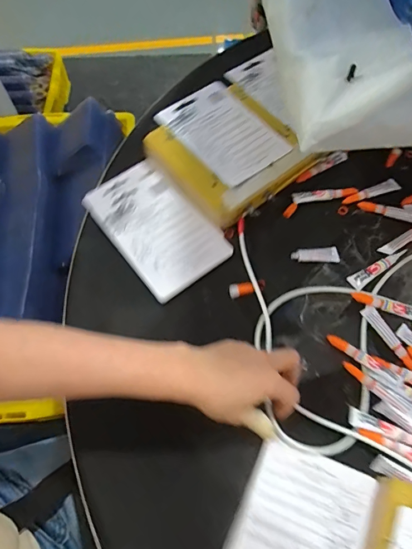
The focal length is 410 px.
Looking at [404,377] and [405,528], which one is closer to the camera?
[405,528]

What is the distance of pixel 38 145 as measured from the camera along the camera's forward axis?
78.9cm

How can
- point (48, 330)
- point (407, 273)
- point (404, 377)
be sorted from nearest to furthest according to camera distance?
point (48, 330), point (404, 377), point (407, 273)

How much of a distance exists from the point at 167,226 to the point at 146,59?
166.5 cm

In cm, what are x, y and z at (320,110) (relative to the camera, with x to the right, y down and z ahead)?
(10.9, -15.5, 38.6)

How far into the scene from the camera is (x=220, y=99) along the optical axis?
593 millimetres

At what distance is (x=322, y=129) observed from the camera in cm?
38.4

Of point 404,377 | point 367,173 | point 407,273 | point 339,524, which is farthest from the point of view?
point 367,173

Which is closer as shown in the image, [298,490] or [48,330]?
[48,330]

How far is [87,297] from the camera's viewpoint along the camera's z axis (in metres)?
0.514

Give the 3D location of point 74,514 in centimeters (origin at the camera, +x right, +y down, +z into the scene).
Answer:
(-14.4, 26.4, 44.8)

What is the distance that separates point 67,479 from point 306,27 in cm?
55.9

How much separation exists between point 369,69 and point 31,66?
1409mm

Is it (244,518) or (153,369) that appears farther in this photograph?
(244,518)

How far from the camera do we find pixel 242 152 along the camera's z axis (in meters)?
0.551

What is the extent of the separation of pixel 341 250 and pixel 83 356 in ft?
1.156

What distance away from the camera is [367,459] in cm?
40.7

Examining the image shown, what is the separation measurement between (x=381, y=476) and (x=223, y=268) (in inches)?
10.81

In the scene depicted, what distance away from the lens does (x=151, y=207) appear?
0.549m

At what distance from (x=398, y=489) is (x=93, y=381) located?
29.3cm

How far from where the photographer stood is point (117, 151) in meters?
0.629

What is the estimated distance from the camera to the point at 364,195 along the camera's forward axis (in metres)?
0.557

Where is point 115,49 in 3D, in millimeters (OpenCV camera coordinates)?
(-389, -967, 1757)
